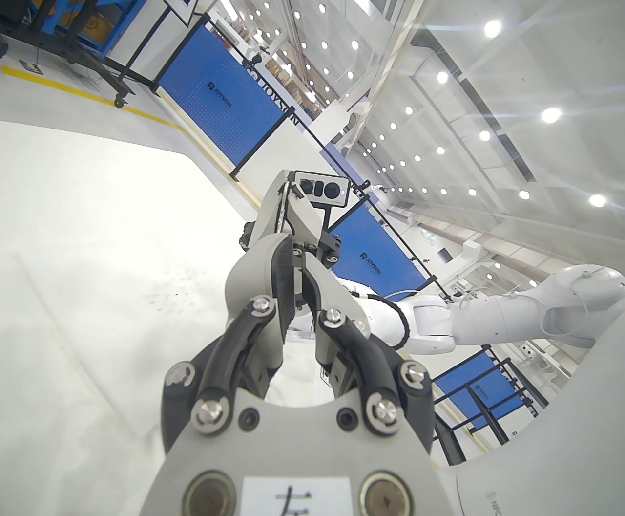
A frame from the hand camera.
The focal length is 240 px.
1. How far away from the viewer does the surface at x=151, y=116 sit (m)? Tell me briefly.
The surface at x=151, y=116 sits about 2.23 m away.
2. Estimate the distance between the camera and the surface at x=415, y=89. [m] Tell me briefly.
Depth: 6.56 m.
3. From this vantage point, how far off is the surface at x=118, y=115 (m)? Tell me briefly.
It's roughly 1.77 m from the lens.
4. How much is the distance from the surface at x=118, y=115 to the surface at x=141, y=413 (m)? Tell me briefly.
Approximately 2.44 m.
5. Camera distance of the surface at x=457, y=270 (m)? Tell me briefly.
Somewhere near 6.61 m.
